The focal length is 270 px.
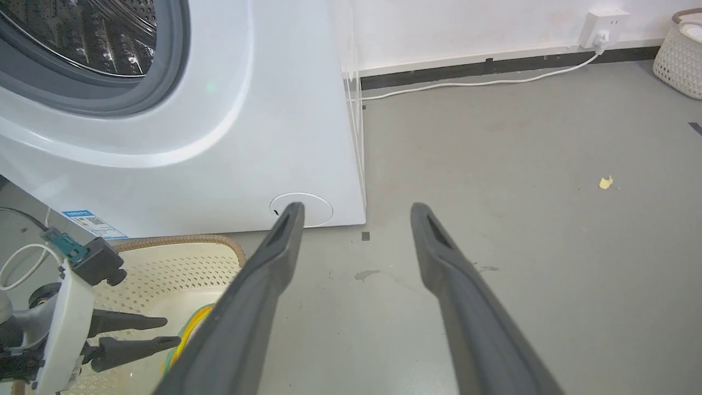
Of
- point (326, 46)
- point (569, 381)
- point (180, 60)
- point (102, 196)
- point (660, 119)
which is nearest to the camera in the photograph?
point (326, 46)

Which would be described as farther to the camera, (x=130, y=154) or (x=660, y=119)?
(x=660, y=119)

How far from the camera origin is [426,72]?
0.835 metres

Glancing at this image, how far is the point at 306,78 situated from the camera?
319 millimetres

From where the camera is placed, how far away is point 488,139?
2.267 feet

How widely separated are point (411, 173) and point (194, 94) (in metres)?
0.473

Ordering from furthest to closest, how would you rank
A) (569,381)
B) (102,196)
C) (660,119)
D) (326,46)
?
(660,119), (102,196), (569,381), (326,46)

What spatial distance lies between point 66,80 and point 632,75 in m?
1.317

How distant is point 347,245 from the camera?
0.574 meters

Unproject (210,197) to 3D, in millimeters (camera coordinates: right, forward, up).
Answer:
(-257, 482, 31)

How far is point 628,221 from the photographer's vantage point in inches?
20.50

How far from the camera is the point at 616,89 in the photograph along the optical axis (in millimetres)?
734

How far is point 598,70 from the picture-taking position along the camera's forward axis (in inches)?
31.11

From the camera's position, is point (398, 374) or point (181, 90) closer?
point (181, 90)

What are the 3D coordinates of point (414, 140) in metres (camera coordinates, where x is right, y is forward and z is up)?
(0.161, 0.723, 0.198)

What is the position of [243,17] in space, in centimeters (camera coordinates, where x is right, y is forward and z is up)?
(-11.9, 28.5, 21.1)

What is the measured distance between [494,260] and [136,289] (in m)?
0.678

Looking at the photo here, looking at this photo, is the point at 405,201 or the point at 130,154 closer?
the point at 130,154

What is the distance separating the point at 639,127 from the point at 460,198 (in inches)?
19.89

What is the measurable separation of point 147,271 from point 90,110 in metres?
0.273

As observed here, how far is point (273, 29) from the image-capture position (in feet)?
0.915

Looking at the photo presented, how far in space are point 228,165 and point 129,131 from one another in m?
0.152

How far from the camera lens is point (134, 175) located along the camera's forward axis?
1.452 feet
